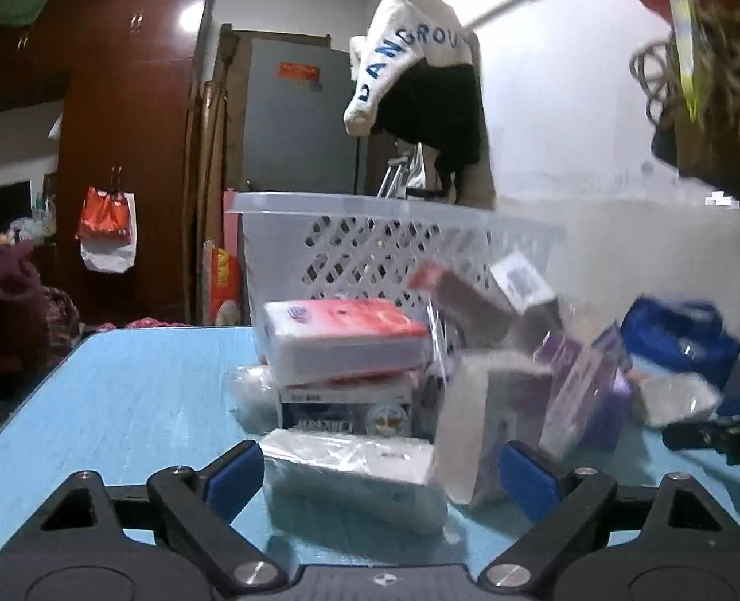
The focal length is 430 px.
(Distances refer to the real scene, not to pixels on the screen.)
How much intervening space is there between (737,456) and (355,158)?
111.64 inches

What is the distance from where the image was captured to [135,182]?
2038 mm

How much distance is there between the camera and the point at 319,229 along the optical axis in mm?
280

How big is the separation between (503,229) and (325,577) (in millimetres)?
297

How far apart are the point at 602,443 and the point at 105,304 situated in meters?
2.480

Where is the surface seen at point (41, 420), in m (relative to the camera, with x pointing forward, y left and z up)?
(0.199, 0.204, -0.067)

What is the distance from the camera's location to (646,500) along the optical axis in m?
0.078

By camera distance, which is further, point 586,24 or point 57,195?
point 57,195

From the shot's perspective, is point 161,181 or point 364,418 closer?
point 364,418

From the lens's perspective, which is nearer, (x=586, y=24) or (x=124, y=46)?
(x=586, y=24)

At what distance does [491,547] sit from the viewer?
14.5cm

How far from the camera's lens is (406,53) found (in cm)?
117.7

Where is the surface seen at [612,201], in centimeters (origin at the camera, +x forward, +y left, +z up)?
(88.6, -57.2, 25.1)

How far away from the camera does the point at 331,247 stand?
28.7 centimetres

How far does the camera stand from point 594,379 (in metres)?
0.200

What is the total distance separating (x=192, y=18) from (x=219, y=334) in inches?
96.04

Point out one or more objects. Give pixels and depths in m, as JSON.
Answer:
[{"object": "red-and-white box", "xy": [341, 333], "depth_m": 0.195}, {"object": "blue table", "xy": [123, 390], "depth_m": 0.254}, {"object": "wrapped white packet", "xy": [352, 471], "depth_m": 0.145}, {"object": "wardrobe", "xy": [134, 144], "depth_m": 1.990}, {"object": "white lattice basket", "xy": [381, 241], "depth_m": 0.297}]

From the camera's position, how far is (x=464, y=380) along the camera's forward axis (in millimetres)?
163
